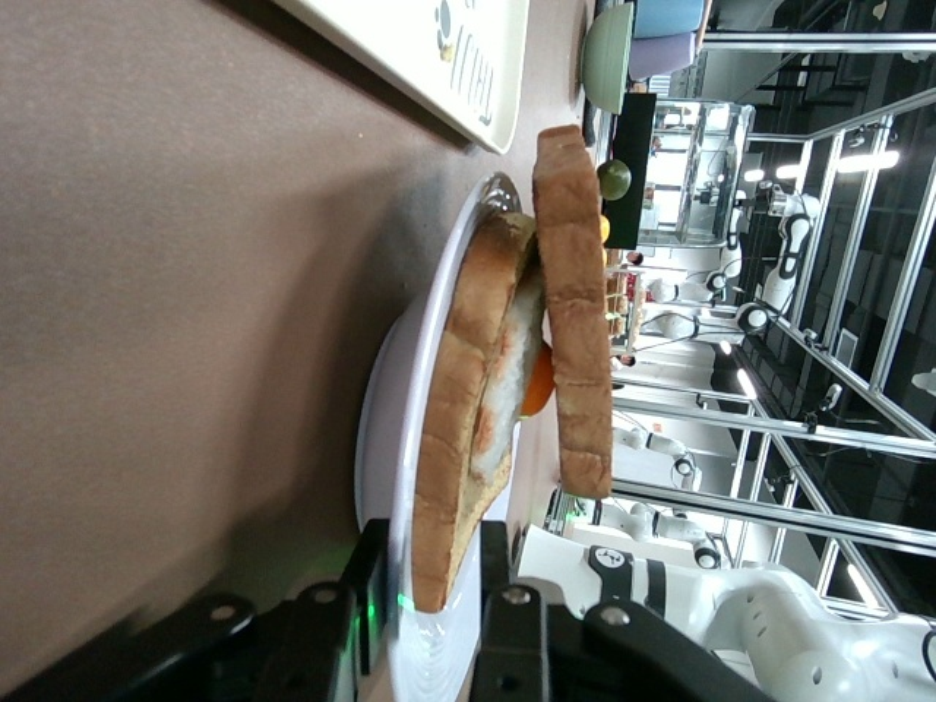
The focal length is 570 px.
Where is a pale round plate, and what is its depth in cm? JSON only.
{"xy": [430, 647], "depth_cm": 21.0}
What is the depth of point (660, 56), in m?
0.997
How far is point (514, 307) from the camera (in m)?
0.188
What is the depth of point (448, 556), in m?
0.195
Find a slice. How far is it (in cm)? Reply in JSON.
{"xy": [566, 198], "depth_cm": 16.2}
